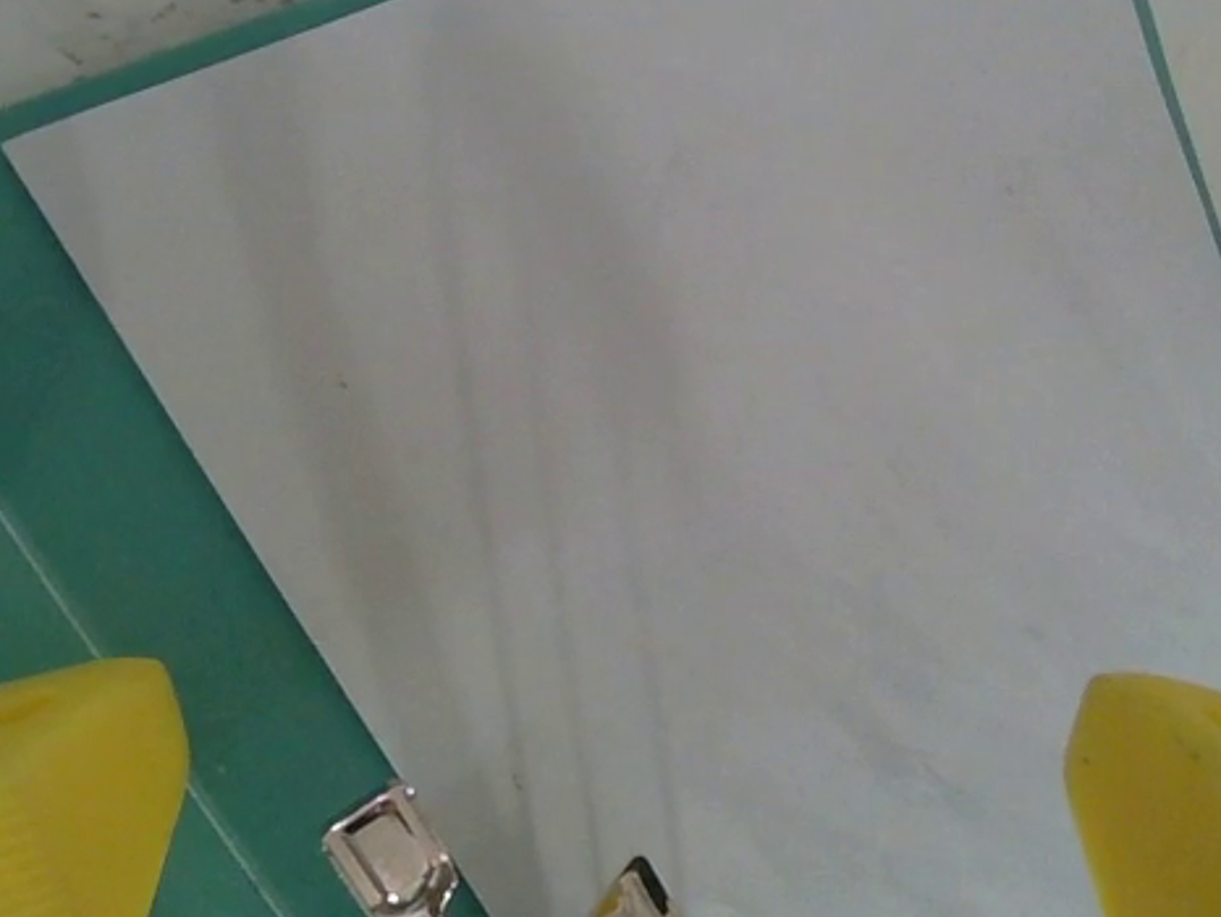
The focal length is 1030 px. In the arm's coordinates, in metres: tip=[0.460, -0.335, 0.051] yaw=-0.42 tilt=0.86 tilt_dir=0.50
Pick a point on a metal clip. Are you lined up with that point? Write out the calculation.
Metal clip: at (386, 850)
Spot straight below the gripper: (474, 679)
Offset right in the image ≈ -0.015 m
Offset up in the image ≈ -0.013 m
Image right, in the arm's axes = (cos(yaw), sin(yaw)) = (cos(-0.42), sin(-0.42)) = (0.913, -0.408)
Image up, in the arm's axes = (-sin(yaw), cos(yaw)) = (0.408, 0.913)
Move = offset right × image right + offset up × image up = -0.015 × (0.913, -0.408) + (-0.013) × (0.408, 0.913) = (-0.019, -0.006) m
Goal = tip + move = (0.460, -0.335) + (-0.019, -0.006) = (0.441, -0.341) m
Distance to move = √((-0.019)² + (-0.006)²) = 0.01992 m
Lined up (within 0.02 m)? 0.01992 < 0.02, so yes
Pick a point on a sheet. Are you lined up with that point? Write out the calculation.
Sheet: at (687, 328)
Spot straight below the gripper: (474, 679)
Offset right in the image ≈ 0.031 m
Offset up in the image ≈ 0.046 m
Image right, in the arm's axes = (cos(yaw), sin(yaw)) = (cos(-0.42), sin(-0.42)) = (0.913, -0.408)
Image up, in the arm's axes = (-sin(yaw), cos(yaw)) = (0.408, 0.913)
Move = offset right × image right + offset up × image up = 0.031 × (0.913, -0.408) + 0.046 × (0.408, 0.913) = (0.047, 0.029) m
Goal = tip + move = (0.460, -0.335) + (0.047, 0.029) = (0.507, -0.306) m
Distance to move = √(0.047² + 0.029²) = 0.055 m
Lined up (within 0.02 m)? 0.055 ≥ 0.02, so no
